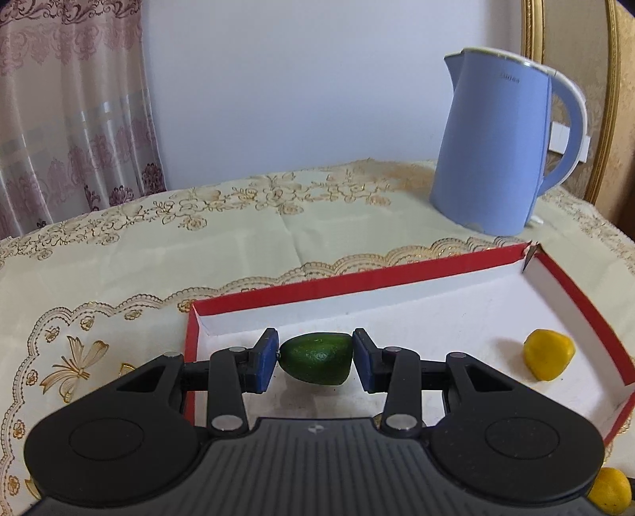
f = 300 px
Operator: Is pixel (72, 362) nearer than 30 centimetres to the camera or not? Answer yes or no.
Robot: Yes
Operator: Range to pixel (524, 99)? Use cm.
Robot: About 23.7 centimetres
Operator: Estimate the real-world distance between pixel (262, 17) and pixel (524, 99). Use cm.
Robot: About 83.7 centimetres
Operator: which is deeper pixel (406, 371) or pixel (262, 17)
Robot: Pixel (262, 17)
Operator: Check which of pixel (422, 287) and pixel (417, 117) is farther from the camera.
Robot: Pixel (417, 117)
Operator: Let me check the distance from pixel (72, 362) to pixel (406, 371). Use cm.
Robot: About 25.2 centimetres
Operator: distance from camera to pixel (182, 220)? Use cm.
Robot: About 34.6 centimetres
